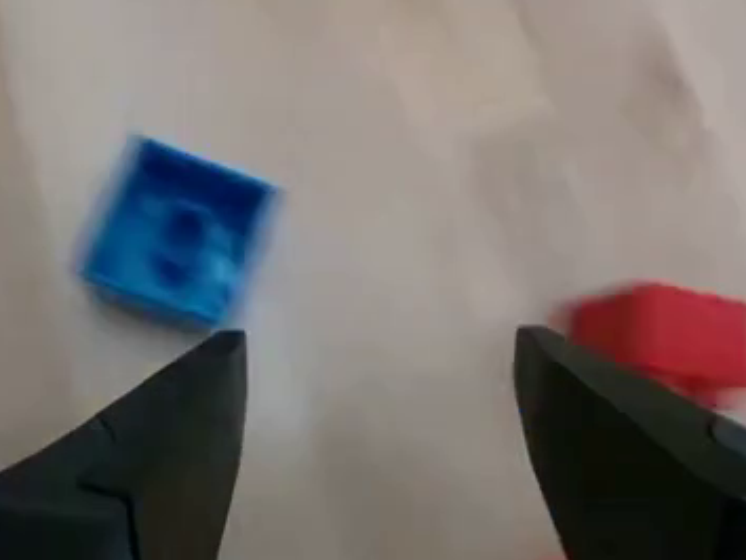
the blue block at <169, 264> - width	31 mm.
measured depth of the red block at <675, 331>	146 mm.
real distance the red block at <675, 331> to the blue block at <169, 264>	108 mm.
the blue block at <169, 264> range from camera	138 mm.
